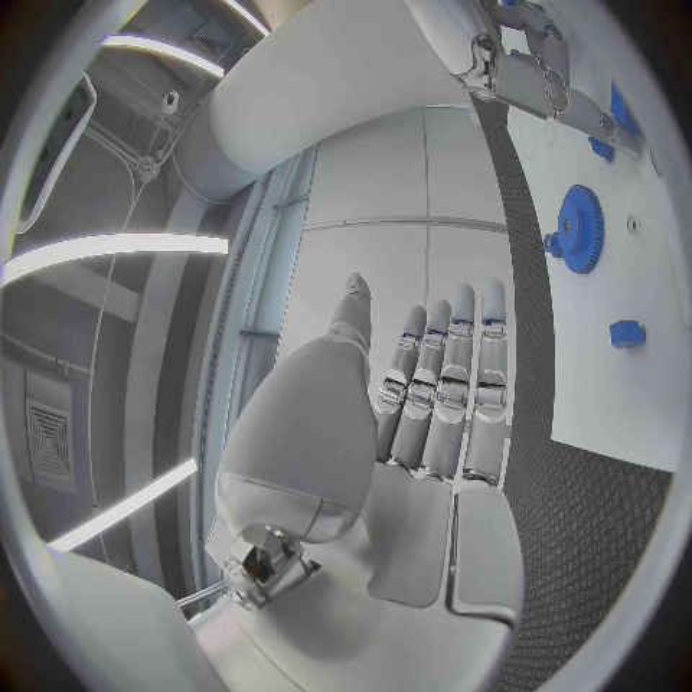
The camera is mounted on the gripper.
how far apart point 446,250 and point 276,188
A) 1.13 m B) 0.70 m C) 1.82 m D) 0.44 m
C
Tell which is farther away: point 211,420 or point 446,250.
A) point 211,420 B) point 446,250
A
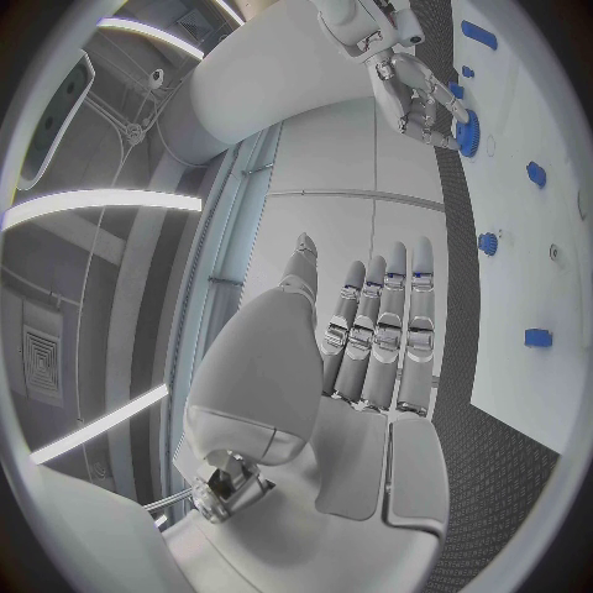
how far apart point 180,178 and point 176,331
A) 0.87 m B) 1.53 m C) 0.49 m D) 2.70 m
B
